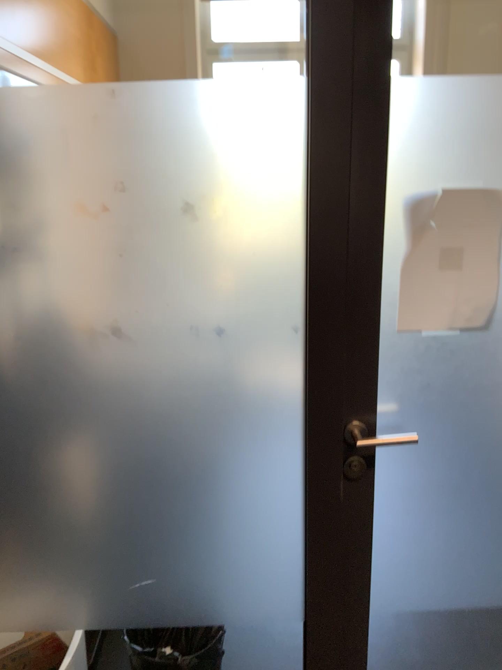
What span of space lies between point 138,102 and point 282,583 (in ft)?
3.66

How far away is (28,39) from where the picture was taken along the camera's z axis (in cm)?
264

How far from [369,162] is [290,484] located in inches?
28.6

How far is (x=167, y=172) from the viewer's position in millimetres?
1104

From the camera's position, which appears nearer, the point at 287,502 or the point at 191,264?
the point at 191,264

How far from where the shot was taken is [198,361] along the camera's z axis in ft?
3.94

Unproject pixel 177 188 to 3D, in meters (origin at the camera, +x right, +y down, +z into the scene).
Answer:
(-0.14, -0.28, 1.11)

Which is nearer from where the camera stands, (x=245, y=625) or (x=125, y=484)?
(x=125, y=484)

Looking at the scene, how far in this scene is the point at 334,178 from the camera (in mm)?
1072

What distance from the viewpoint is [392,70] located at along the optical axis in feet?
3.50

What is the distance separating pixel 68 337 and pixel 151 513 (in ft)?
1.48

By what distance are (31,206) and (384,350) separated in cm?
78

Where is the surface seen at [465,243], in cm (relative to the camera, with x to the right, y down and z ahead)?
(45, -17, 116)

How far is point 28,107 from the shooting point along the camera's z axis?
3.47ft

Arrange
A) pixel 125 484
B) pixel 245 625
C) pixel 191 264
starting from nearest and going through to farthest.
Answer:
pixel 191 264, pixel 125 484, pixel 245 625

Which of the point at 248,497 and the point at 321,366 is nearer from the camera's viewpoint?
the point at 321,366

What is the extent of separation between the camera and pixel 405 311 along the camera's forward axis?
3.93ft

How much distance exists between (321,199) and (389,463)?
25.2 inches

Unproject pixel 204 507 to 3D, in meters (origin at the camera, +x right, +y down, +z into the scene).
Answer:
(-0.11, 0.42, 1.31)

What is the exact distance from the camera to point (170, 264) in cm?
115

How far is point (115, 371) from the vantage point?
121cm

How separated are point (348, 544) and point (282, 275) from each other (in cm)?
66

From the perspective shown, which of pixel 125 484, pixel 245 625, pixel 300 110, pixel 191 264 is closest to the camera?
pixel 300 110
